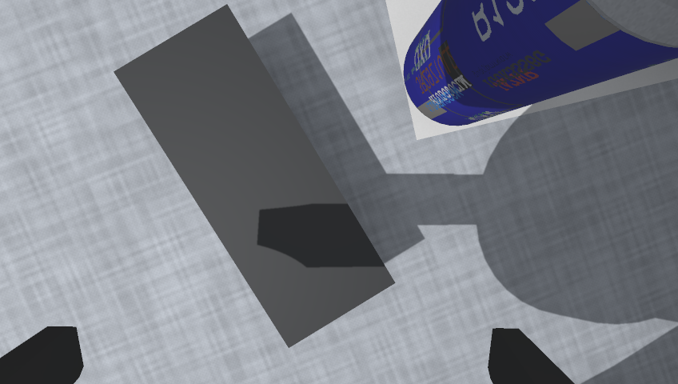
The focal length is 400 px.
Distance the end effector must still advance to draw level with the block located at (x=255, y=175)? Give it in mm. Reply in plain English. -> The along-axis distance from the fingertips to the block located at (x=255, y=175) works out to 76 mm.
Work out whether, in its camera frame, the gripper shifts up or down to point straight at the can located at (x=530, y=52). Reply in plain English. -> The gripper, to aim squarely at the can located at (x=530, y=52), must move in the image up.
Check whether the point at (x=259, y=248) sits less than 30 mm away from the jaw tips. -> No
Where does the block located at (x=255, y=175) sit laterally compared with the fingertips? Give it in mm. Reply in plain English. -> The left/right gap between the gripper fingers and the block located at (x=255, y=175) measures 20 mm to the left.
Is the point at (x=86, y=268) positioned less than 90 mm from the arm's fingertips? -> No
How far does the TCP still need to travel forward to reach the level of the can located at (x=530, y=52)? Give it in mm. Reply in plain English. -> Looking down the gripper's axis, the fingertips are behind the can located at (x=530, y=52) by 33 mm.
Give the two-axis move, ignoring depth, that centers the gripper on the point at (x=60, y=19). Give it in mm. Reply in plain English. -> Along its own axes, the gripper should go toward the point at (x=60, y=19) by 123 mm to the left and 81 mm up.
